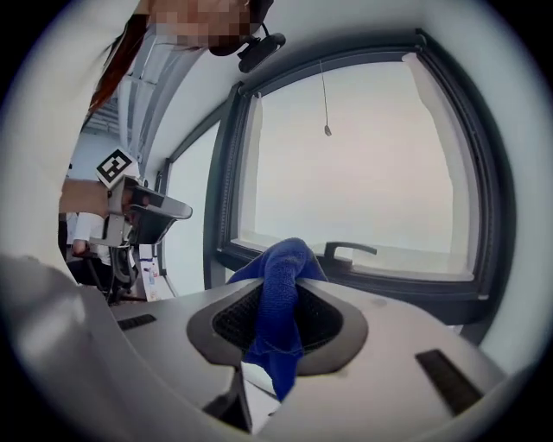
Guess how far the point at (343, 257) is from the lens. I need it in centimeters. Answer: 31.0 centimeters or so.
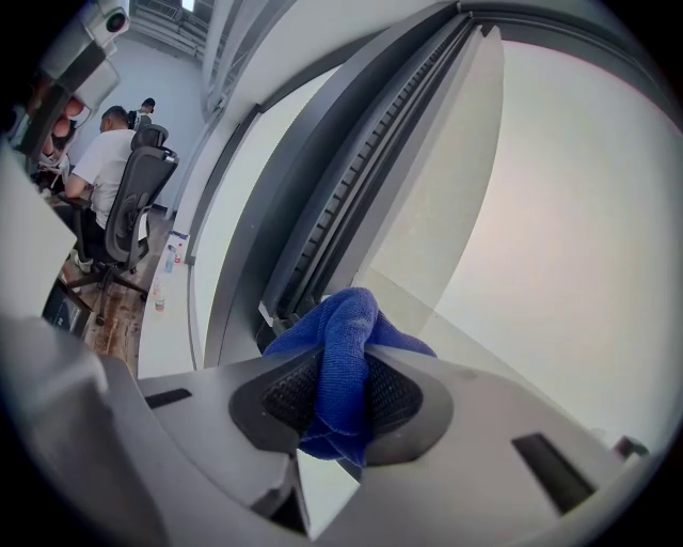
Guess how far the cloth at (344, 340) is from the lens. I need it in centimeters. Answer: 9.1 centimeters or so.
